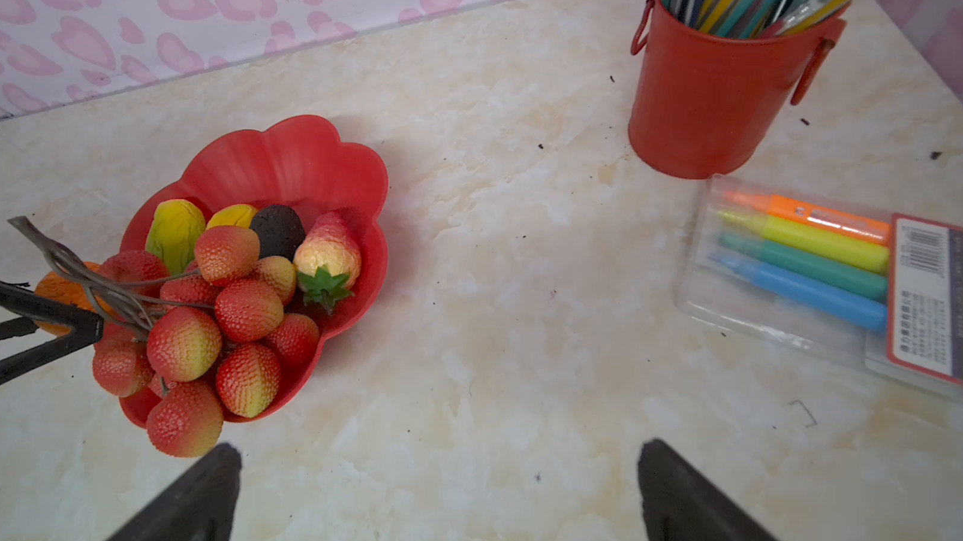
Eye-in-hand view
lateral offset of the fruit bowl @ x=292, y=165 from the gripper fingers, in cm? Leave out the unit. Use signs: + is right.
-13.1
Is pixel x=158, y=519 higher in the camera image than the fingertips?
no
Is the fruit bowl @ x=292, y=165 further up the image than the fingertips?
yes
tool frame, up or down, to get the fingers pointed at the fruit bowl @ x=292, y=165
down
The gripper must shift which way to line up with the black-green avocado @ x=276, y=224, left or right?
left
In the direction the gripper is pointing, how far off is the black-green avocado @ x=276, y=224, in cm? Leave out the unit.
23.3
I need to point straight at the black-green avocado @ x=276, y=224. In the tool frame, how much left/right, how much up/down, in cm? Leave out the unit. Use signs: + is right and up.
(-12.4, -5.2)
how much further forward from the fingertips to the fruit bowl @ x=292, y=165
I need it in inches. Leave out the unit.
12.2
